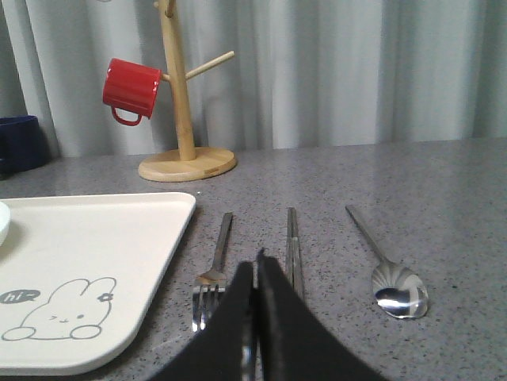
Question: Distance from the jaw tips to the spoon handle located at x=352, y=210 along the approach axis, in millimeters?
Answer: 278

Question: How far back from the lens is the fork handle located at x=227, y=217, in millimeters?
Answer: 419

Question: Please say if the spoon handle located at x=352, y=210 is on the left or right of the tool.
Answer: right

Question: Looking at the image, how far left or right of the fingertips is the fork handle located at x=227, y=217, in millimeters?
Answer: left by 30

